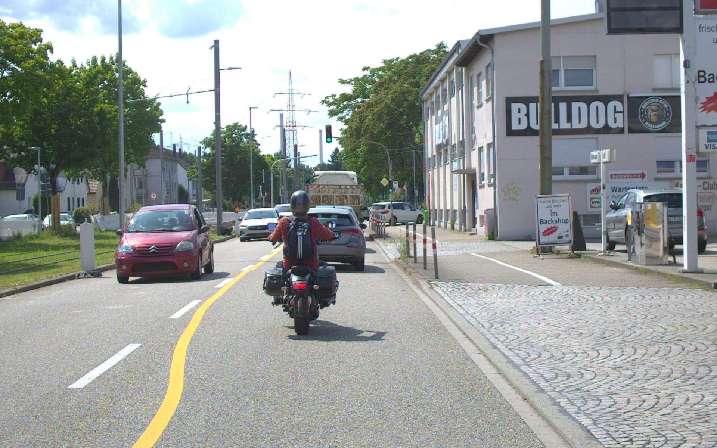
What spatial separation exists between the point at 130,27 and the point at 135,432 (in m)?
30.8

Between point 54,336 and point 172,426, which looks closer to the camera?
point 172,426

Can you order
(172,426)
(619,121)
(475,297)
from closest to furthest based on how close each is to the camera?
(172,426) → (475,297) → (619,121)

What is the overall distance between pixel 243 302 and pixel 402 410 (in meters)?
9.78

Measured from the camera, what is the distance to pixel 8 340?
14.3 metres

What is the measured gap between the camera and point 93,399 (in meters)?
9.99

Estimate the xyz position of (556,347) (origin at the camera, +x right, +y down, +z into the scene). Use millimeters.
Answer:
(2060, 1309, 13183)

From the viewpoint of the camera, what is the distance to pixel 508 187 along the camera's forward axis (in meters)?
46.1

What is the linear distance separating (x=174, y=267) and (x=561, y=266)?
26.3 ft

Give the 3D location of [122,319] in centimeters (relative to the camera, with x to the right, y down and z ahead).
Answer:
(-304, 129, 1667)

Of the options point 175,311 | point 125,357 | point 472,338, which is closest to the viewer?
point 125,357

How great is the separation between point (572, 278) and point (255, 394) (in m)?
13.6

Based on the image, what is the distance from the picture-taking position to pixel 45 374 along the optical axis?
11573 millimetres

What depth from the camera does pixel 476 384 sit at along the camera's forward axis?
10.8 metres

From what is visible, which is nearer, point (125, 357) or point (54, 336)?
point (125, 357)

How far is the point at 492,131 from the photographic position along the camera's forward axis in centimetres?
5101

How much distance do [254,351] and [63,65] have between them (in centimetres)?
4551

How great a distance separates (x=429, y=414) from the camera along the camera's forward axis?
9.35 meters

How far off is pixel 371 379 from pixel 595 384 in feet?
6.27

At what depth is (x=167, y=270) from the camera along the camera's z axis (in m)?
25.3

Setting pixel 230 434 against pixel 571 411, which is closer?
pixel 230 434

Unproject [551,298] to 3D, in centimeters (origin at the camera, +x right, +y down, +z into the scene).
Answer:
(292, 117, 1913)

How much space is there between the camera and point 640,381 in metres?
10.6
